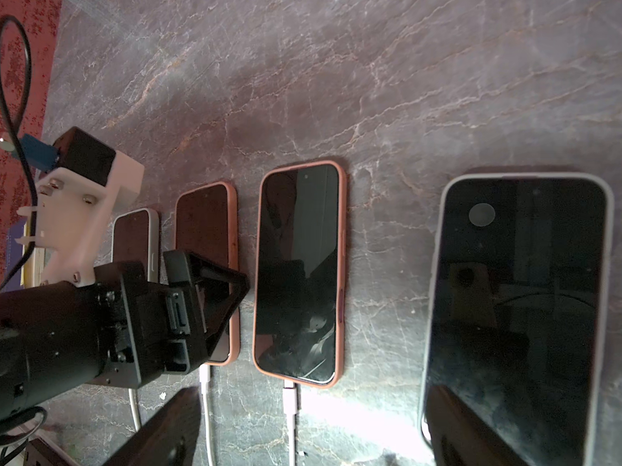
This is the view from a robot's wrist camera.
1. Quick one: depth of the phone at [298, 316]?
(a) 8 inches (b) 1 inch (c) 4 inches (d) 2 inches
a
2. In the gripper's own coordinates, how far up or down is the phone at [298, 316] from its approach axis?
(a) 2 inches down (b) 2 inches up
a
